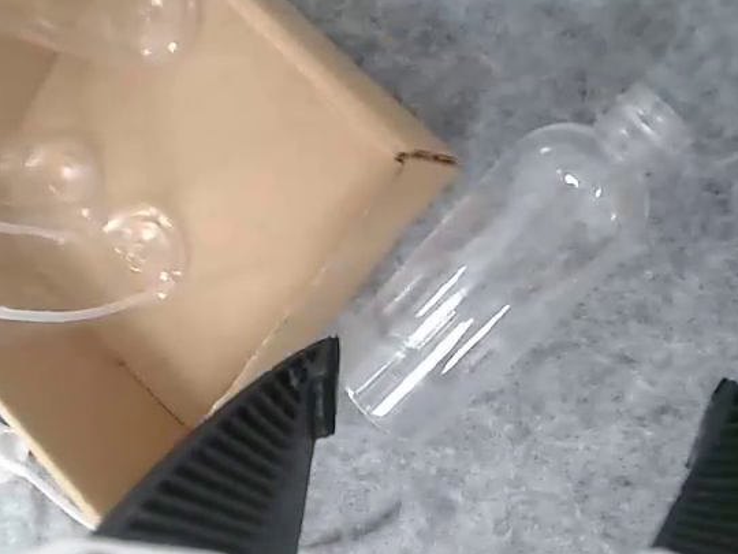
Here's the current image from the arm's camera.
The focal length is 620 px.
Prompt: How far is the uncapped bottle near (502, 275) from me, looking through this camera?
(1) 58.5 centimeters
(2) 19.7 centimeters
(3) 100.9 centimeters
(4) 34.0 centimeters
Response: 2

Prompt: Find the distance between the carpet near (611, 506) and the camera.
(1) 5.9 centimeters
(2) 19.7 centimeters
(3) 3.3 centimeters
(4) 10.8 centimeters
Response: 2

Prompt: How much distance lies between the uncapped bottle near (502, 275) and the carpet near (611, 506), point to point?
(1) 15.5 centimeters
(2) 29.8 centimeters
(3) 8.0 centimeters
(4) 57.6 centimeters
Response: 3

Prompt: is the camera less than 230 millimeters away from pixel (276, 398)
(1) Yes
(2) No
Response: 1

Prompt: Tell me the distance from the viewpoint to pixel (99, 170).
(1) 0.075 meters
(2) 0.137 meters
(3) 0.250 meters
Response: 3

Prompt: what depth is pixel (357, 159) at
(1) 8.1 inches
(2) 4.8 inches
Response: 1

